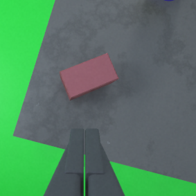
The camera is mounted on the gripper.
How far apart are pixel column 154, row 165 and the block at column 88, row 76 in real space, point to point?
6.7 inches
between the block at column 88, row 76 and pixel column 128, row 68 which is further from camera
pixel column 128, row 68
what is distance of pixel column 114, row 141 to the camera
10.6 inches
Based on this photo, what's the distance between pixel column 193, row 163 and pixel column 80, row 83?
8.6 inches
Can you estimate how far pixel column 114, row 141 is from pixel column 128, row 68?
4.6 inches
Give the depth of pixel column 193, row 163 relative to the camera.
11.4 inches
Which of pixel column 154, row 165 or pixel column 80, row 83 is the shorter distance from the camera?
pixel column 80, row 83
